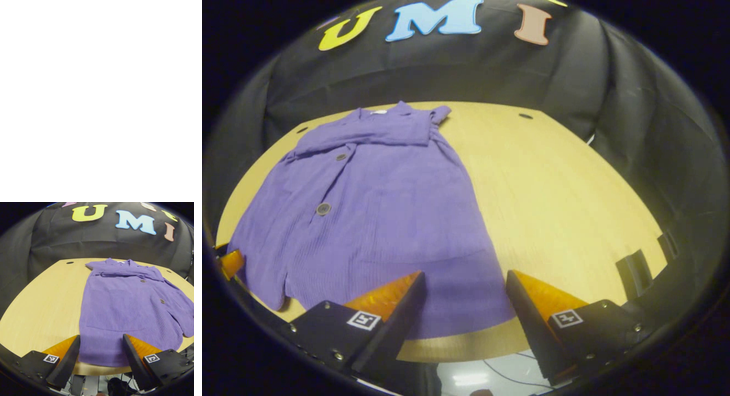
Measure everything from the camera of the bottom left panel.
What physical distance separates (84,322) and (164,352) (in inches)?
6.36

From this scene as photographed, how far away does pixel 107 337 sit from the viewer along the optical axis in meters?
0.151

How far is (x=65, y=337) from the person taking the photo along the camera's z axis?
155 mm

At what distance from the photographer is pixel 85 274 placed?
421mm

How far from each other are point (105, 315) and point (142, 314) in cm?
9.7

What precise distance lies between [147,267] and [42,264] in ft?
3.623

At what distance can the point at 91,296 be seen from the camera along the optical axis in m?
0.265

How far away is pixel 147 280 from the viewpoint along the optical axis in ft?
1.166

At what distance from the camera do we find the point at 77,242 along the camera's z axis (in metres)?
0.653

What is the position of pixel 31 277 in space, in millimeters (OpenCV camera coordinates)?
(-856, -314, 857)

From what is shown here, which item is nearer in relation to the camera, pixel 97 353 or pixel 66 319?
pixel 97 353

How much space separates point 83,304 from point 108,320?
8.6cm

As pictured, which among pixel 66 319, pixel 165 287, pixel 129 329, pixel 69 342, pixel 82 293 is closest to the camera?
pixel 69 342

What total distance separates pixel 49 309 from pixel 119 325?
0.193 meters

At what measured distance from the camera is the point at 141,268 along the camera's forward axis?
0.452 m

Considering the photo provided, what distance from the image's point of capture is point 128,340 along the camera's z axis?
11.4cm

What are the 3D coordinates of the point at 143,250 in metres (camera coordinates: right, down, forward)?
(0.440, -0.541, 0.629)

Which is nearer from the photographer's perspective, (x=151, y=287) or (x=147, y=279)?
(x=151, y=287)

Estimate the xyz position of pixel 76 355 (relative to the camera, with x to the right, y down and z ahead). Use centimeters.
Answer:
(-3.3, 9.9, 10.6)

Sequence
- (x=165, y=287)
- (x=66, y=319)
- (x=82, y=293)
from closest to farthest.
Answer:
(x=66, y=319) → (x=82, y=293) → (x=165, y=287)

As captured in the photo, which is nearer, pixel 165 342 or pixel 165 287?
pixel 165 342

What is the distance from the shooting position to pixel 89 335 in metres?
0.154

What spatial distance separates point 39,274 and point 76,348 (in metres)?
1.181
